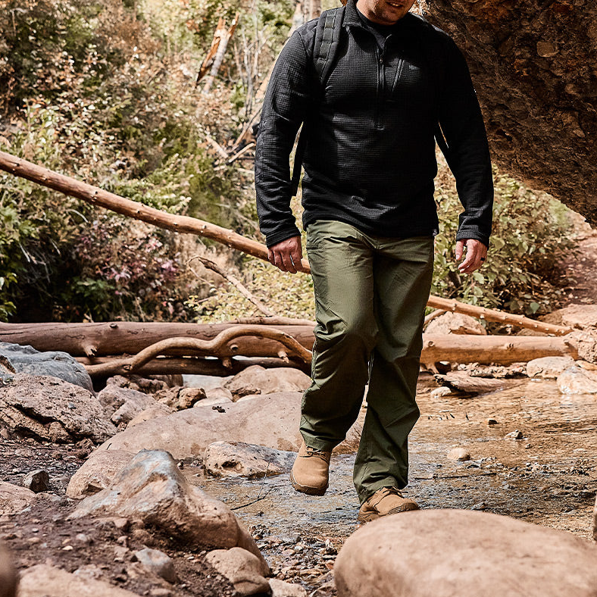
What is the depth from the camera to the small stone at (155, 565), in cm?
229.5
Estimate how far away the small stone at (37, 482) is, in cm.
362.3
